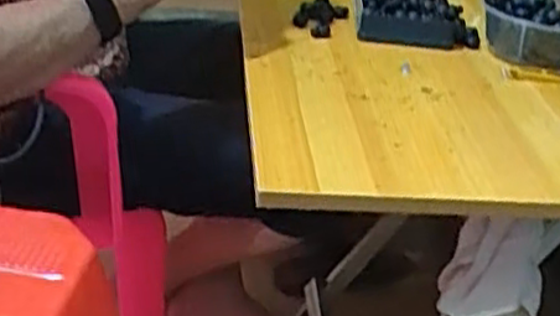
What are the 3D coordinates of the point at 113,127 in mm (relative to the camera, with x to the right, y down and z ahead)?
(-165, -31, 841)

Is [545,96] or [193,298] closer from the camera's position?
[545,96]

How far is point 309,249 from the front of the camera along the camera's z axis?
1.329 meters

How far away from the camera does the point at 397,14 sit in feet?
3.051

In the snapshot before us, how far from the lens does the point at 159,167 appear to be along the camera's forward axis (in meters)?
0.924

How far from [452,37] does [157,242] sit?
16.52 inches

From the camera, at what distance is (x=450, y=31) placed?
96.0 centimetres

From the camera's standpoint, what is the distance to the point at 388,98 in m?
0.793

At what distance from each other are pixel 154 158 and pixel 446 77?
321mm

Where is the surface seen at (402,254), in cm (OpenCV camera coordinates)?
(21.6, 17.1, 148.5)

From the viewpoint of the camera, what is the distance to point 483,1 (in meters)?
0.926

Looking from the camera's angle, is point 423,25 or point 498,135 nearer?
point 498,135

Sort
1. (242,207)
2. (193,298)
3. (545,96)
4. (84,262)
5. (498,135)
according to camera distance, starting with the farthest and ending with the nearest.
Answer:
1. (193,298)
2. (242,207)
3. (545,96)
4. (498,135)
5. (84,262)

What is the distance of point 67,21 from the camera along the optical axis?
2.526 ft

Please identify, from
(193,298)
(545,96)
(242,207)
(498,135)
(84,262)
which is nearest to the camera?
(84,262)

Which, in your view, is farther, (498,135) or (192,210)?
(192,210)

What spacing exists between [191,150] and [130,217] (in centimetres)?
10.9

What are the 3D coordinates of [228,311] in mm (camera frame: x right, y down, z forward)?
(-72, 214, 1172)

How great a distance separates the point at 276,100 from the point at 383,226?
44.5cm

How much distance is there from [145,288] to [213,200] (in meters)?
0.187

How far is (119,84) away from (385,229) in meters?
0.439

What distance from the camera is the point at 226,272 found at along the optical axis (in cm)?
112.2

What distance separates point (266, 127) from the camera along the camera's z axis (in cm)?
78.8
